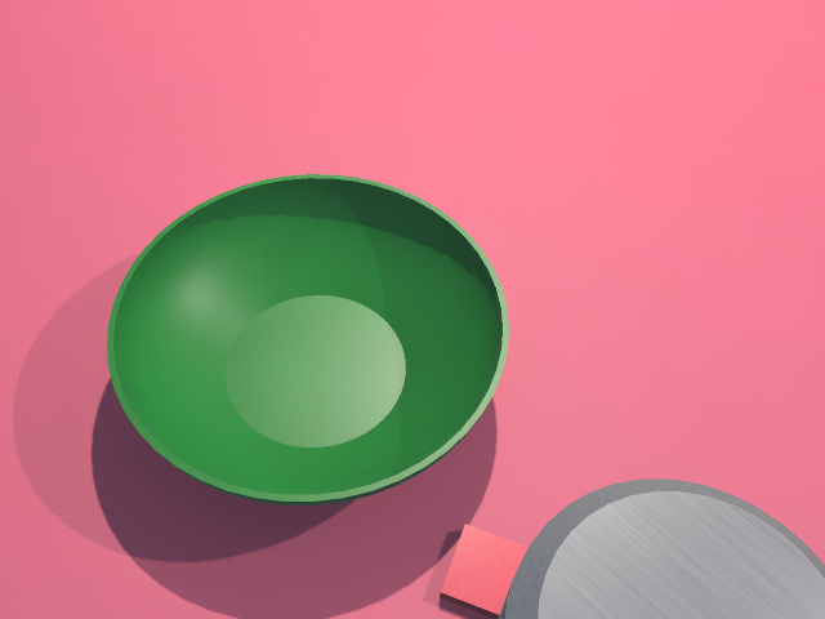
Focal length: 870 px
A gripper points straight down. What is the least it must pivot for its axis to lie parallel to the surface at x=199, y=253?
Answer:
41°
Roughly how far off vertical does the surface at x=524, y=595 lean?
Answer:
45°
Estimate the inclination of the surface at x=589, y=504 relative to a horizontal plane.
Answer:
45°
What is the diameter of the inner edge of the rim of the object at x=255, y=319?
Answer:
12.2 centimeters
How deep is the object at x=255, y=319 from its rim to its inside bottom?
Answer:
3.0 centimeters
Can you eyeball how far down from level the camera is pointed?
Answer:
54°
